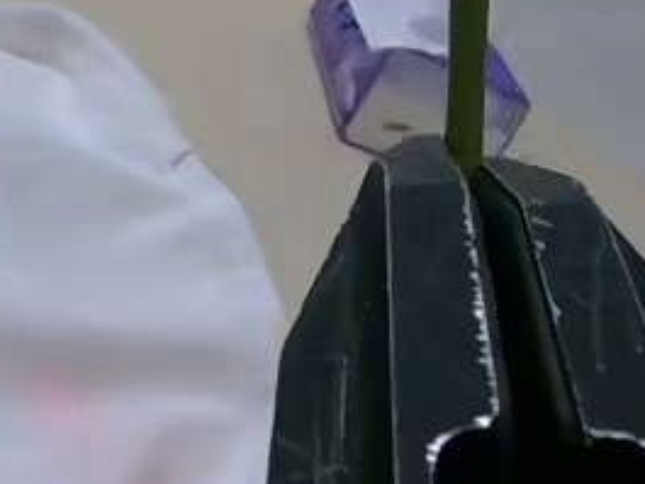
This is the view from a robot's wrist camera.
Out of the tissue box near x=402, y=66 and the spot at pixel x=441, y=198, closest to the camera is the spot at pixel x=441, y=198.
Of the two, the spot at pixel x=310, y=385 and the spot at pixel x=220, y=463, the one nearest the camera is the spot at pixel x=310, y=385.
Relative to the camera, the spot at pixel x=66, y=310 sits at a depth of 29.0 centimeters.
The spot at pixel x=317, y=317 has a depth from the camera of 7.1 centimeters.
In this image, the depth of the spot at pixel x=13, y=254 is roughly 29.7 centimeters.
